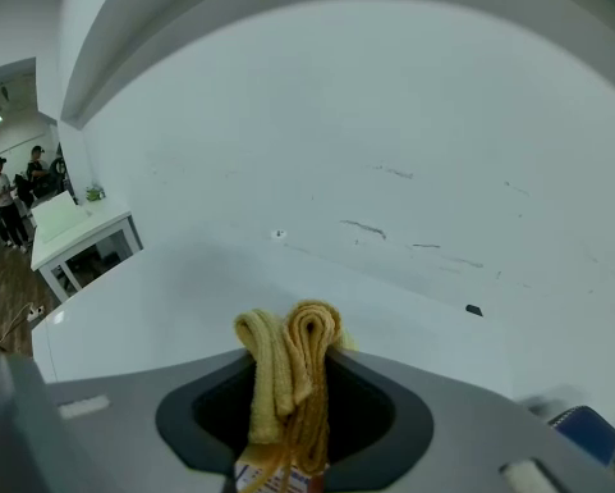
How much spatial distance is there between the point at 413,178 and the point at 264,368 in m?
0.286

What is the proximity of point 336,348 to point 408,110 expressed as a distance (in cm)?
28.6

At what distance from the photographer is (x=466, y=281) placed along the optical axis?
272 mm

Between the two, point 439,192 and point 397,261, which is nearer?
point 439,192

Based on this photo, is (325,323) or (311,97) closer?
(325,323)

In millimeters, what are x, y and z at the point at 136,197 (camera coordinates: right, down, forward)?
(-812, -244, 721)

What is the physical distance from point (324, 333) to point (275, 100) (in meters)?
0.348

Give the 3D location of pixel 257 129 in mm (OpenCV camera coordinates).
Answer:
(-89, -214, 319)

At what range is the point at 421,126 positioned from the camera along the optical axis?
0.214 meters

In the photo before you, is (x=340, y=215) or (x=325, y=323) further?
(x=340, y=215)

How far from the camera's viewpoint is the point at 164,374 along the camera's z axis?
0.055 m

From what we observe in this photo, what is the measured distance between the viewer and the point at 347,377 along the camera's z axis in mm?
73

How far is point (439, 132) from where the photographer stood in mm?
207

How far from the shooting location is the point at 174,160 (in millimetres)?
467

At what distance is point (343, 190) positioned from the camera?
30.6 centimetres

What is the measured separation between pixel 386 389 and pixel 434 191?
0.272 meters

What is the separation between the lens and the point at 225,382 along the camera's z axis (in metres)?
0.060

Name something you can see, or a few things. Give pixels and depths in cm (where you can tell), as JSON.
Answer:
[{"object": "cloth", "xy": [295, 356], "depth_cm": 8.4}, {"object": "white desk", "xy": [82, 234]}]
